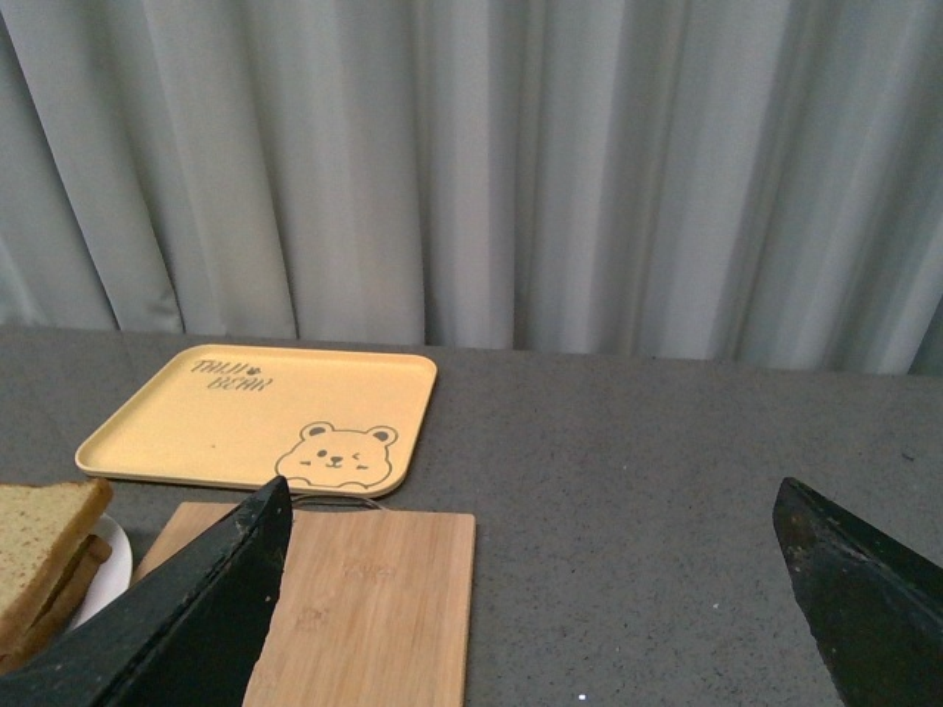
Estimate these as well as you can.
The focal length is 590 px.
Relative to where the hand is now, is the plate @ (112, 578) left or right? Answer: left
How far is it, along the gripper's heading, from the fingertips to the plate @ (112, 578), in cm? No need to be exact. Answer: 20 centimeters
From the gripper's perspective, how far above or below its aim is the plate @ (112, 578), in cm? No need to be exact. Answer: 26 centimeters down
